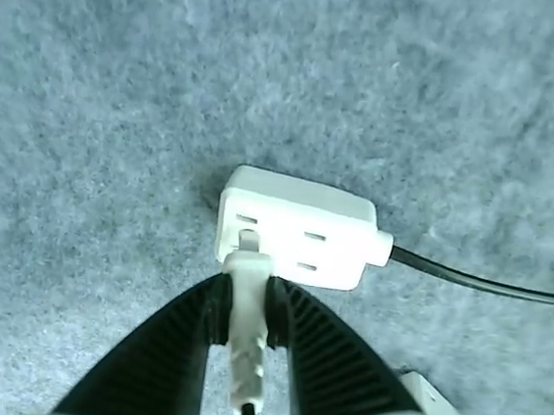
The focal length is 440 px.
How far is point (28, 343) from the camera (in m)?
0.19
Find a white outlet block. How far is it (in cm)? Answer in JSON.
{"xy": [302, 231], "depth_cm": 13.7}
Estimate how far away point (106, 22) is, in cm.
13.5
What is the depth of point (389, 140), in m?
0.14
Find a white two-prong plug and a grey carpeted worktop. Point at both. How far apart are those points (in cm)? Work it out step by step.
White two-prong plug: at (247, 327), depth ≈ 12.0 cm
Grey carpeted worktop: at (91, 91), depth ≈ 14.4 cm
Offset across the image ≈ 8.8 cm
Depth offset = 14.4 - 12.0 = 2.4 cm
Total distance = √(offset across the image² + depth offset²) = √(8.8² + 2.4²) = 9.1 cm
